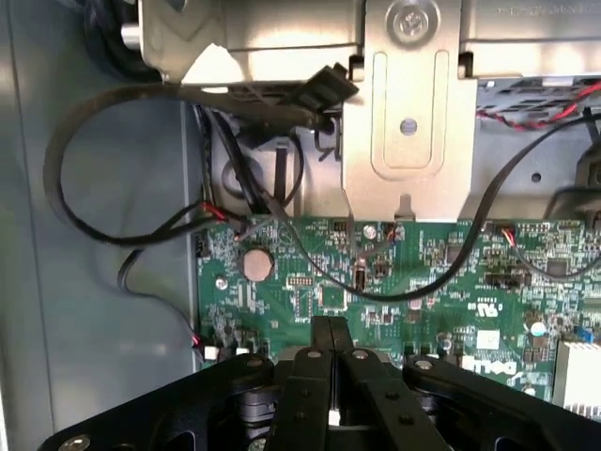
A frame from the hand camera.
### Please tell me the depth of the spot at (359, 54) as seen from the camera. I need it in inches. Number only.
5.4

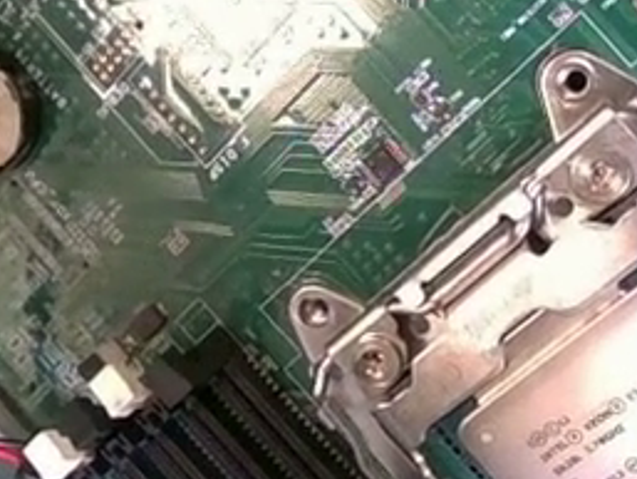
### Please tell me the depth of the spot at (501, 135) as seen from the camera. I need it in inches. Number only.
5.9

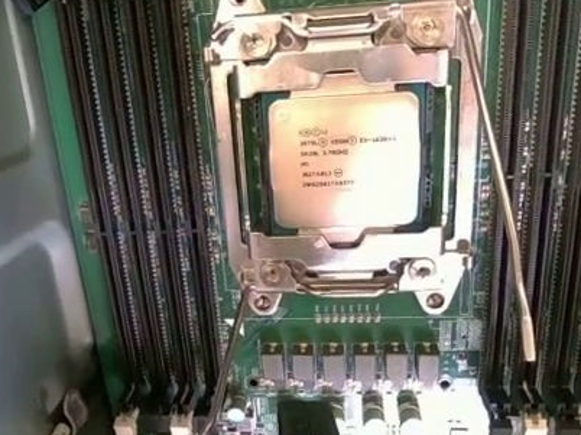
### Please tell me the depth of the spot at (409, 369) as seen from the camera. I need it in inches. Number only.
7.5

